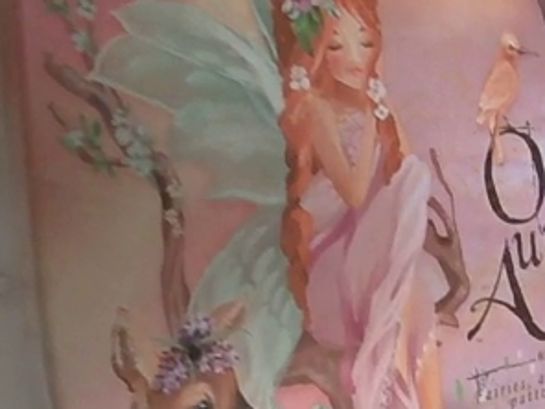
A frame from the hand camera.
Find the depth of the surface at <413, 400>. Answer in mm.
The camera is 172 mm from the surface at <413, 400>.
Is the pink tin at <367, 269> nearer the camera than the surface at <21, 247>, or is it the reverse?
The surface at <21, 247> is in front.
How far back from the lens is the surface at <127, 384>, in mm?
The depth is 131 mm.
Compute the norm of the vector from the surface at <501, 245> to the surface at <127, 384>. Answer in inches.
I'd say 4 in.
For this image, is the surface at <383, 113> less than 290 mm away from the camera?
Yes
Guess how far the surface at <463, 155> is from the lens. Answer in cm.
19 cm.
